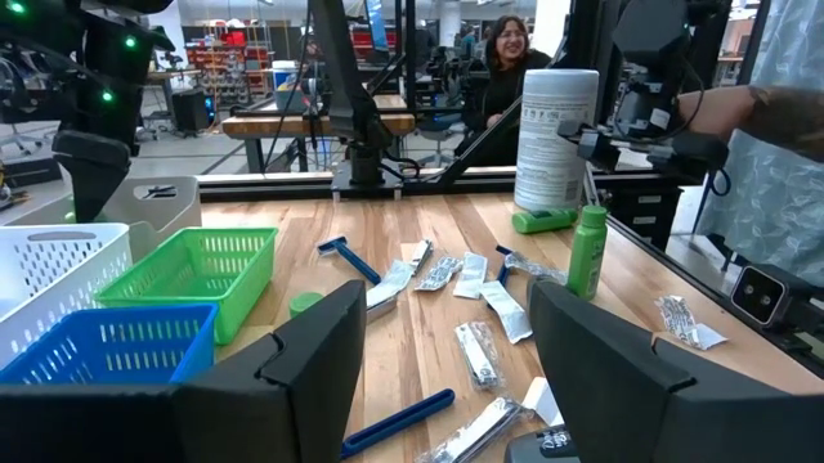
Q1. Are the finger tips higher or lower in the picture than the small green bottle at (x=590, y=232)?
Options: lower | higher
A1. lower

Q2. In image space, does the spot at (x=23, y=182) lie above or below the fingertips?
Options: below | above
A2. above

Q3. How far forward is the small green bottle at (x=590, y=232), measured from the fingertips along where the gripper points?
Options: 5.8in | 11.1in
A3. 11.1in

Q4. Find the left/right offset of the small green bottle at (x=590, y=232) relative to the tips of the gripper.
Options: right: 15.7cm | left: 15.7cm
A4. right: 15.7cm

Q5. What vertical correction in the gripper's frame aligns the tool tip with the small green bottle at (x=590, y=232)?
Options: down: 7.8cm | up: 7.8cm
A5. down: 7.8cm

